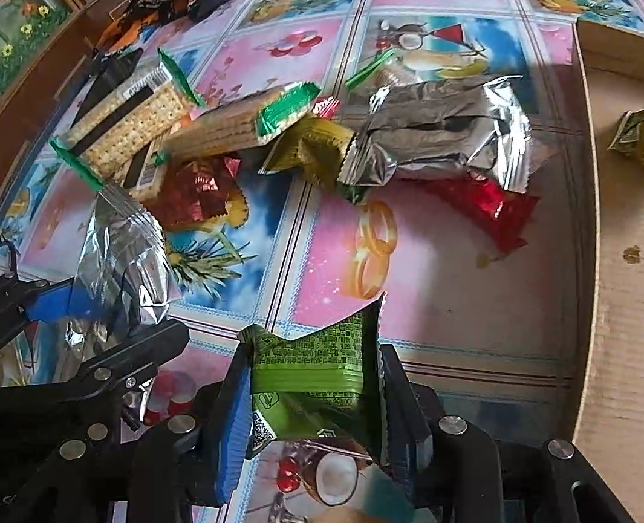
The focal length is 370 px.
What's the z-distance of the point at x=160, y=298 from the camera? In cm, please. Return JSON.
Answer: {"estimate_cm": 14.3}
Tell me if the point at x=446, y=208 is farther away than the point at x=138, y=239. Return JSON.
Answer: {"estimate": true}
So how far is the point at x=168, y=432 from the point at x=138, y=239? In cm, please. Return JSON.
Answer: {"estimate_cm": 10.0}
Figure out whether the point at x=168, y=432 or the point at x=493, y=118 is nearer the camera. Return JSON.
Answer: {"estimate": "point at x=168, y=432"}
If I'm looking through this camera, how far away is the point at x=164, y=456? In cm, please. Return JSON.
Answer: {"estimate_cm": 6.6}
